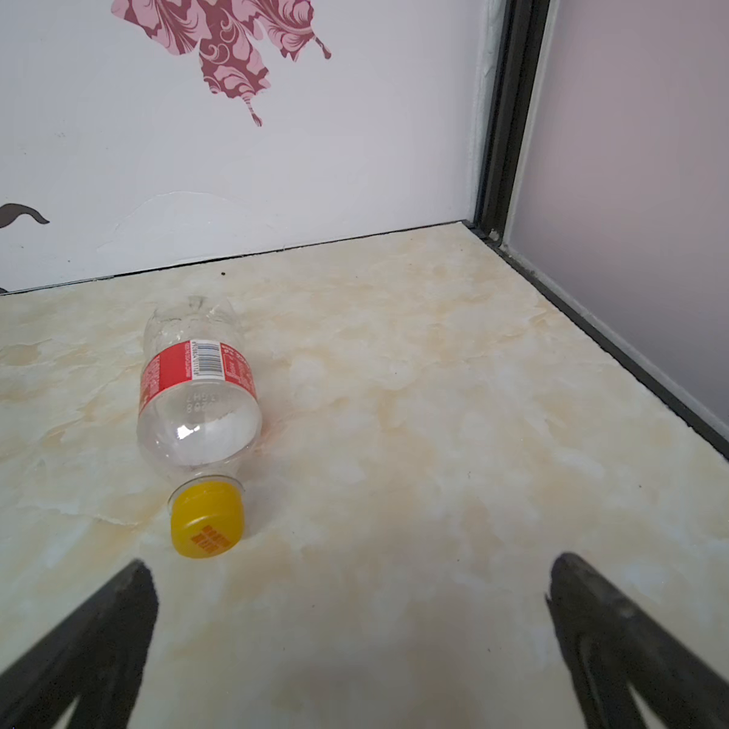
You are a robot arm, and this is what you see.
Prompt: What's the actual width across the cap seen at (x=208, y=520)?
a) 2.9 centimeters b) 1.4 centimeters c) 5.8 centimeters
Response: a) 2.9 centimeters

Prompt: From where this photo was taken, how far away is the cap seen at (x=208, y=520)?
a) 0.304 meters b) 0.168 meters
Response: b) 0.168 meters

